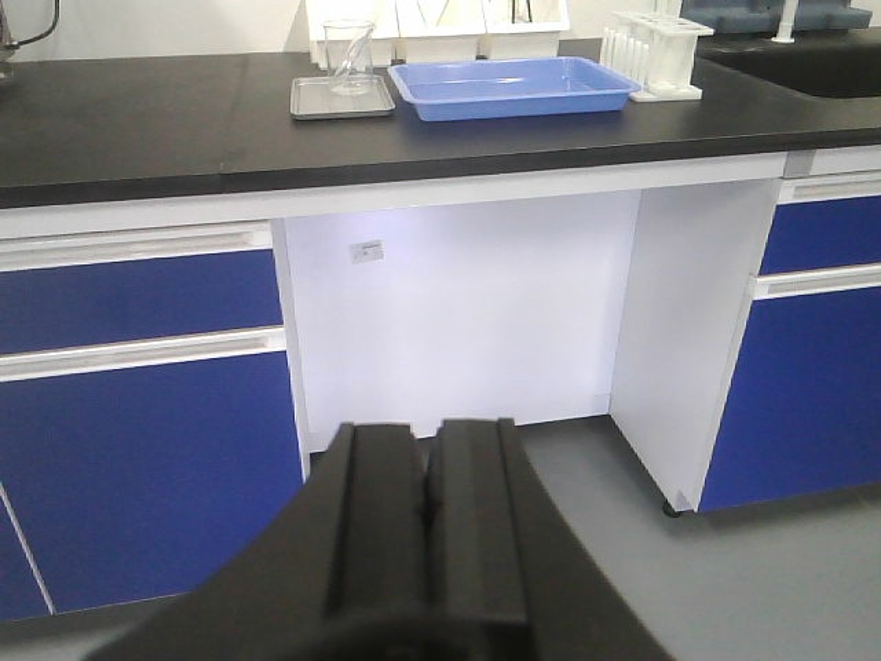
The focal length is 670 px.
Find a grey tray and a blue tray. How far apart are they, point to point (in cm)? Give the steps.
Grey tray: pixel (313, 102), depth ≈ 99.3 cm
Blue tray: pixel (595, 95), depth ≈ 90.5 cm
Gap in the image plane ≈ 39.2 cm
Depth gap = 99.3 - 90.5 = 8.8 cm
Distance = √(gap in the image plane² + depth gap²) = √(39.2² + 8.8²) = 40.2 cm
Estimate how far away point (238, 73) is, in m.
1.19
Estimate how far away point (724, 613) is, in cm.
110.9
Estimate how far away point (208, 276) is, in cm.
81.2
